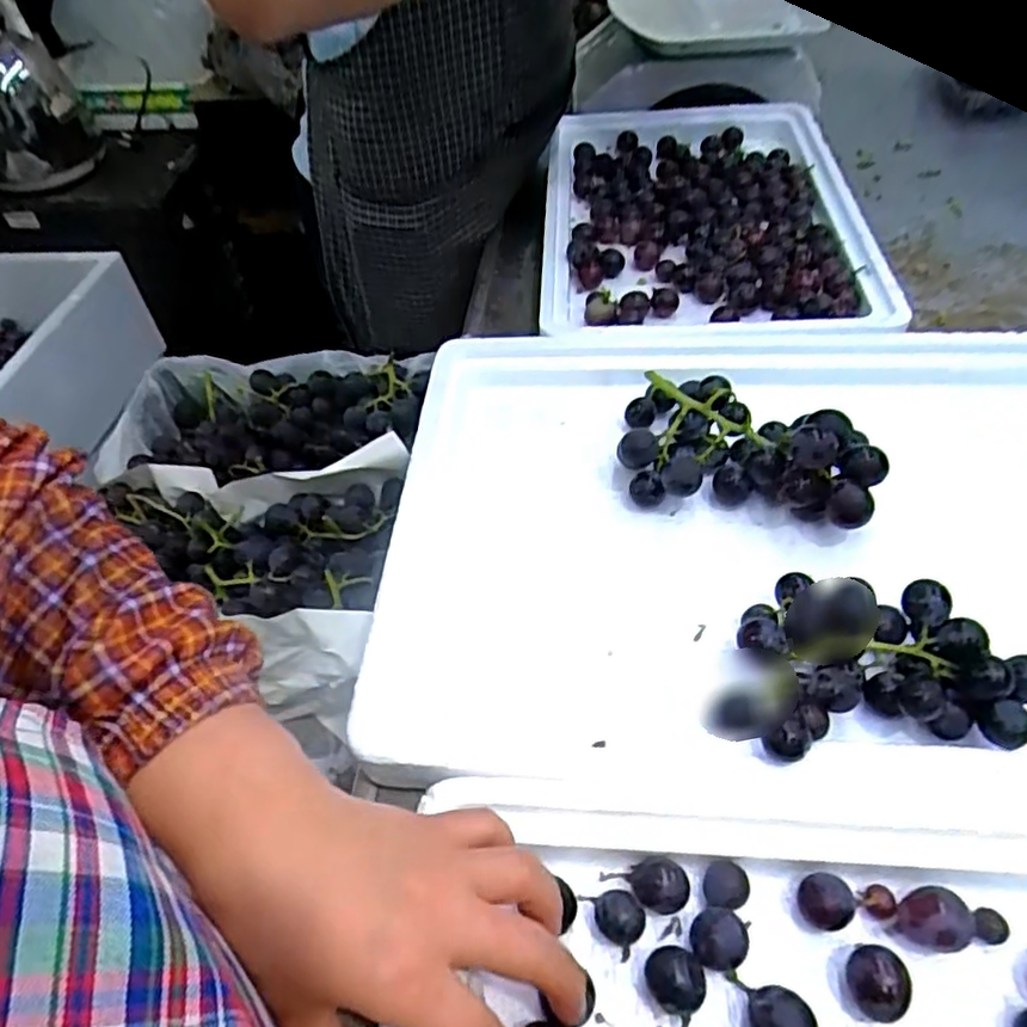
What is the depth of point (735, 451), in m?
0.489
